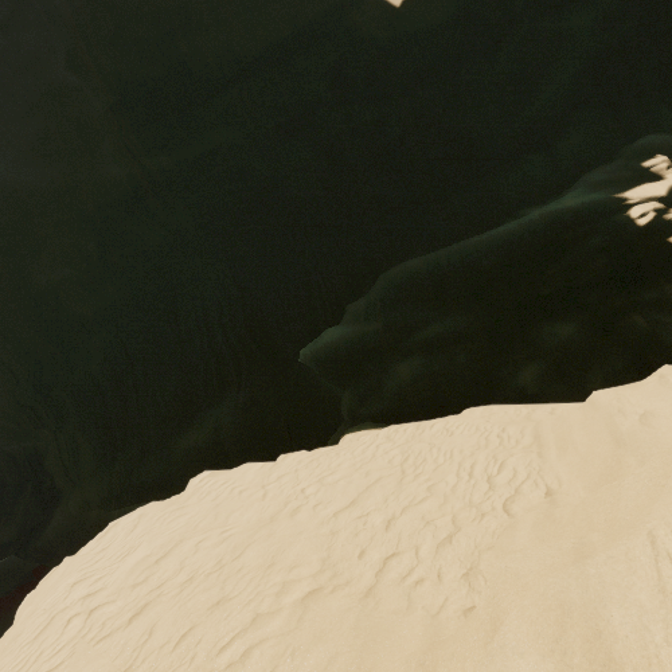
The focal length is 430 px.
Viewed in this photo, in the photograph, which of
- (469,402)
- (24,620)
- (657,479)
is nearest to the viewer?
(657,479)

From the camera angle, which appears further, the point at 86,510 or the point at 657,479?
the point at 86,510

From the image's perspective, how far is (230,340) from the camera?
963 inches

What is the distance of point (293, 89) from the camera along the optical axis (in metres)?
22.1

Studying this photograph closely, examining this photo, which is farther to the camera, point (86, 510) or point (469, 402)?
point (86, 510)

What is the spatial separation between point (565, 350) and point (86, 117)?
84.3 feet

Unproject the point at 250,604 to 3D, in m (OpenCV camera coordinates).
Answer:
(-1.22, 3.87, 6.16)

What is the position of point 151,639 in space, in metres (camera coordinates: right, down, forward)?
(-2.65, 4.36, 6.15)

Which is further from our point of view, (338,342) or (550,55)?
(550,55)

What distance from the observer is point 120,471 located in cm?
2560

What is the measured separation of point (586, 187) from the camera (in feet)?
55.8

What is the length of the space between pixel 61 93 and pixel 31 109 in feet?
6.08

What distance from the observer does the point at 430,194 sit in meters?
22.0

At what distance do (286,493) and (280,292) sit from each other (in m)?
14.9

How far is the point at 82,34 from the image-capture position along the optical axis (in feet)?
70.6

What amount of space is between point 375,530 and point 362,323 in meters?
12.4

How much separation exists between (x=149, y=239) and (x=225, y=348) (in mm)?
7444

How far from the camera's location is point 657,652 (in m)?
2.15

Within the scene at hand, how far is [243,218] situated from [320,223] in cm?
421

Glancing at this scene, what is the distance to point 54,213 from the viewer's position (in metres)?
24.9

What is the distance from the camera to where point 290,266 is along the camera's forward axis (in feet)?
76.7

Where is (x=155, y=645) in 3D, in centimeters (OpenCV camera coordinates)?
(-251, 432, 597)

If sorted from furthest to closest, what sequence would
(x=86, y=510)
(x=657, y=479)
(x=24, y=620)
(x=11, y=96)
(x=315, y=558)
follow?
(x=86, y=510), (x=11, y=96), (x=24, y=620), (x=315, y=558), (x=657, y=479)
